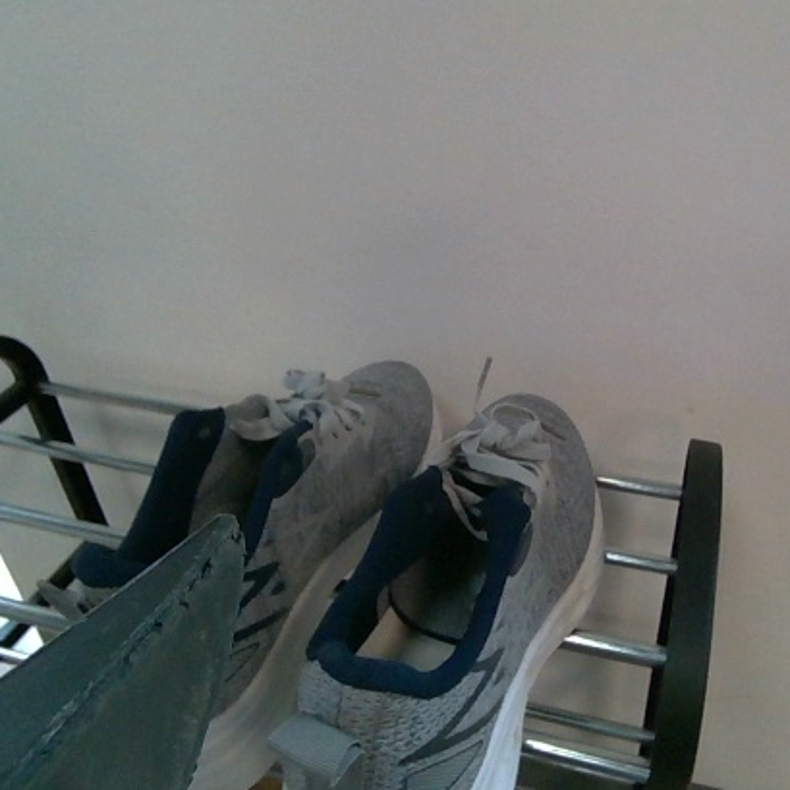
Going 20 cm along the direction the fingers point: short of the rack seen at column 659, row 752 still?
(A) No
(B) Yes
Answer:
(A)
how much sideways and how much vertical for the gripper to target the rack
(A) right by 5.6 cm / down by 21.7 cm
(B) right by 5.6 cm / up by 21.7 cm
(C) left by 5.6 cm / up by 21.7 cm
(D) left by 5.6 cm / down by 21.7 cm
Answer:
(A)
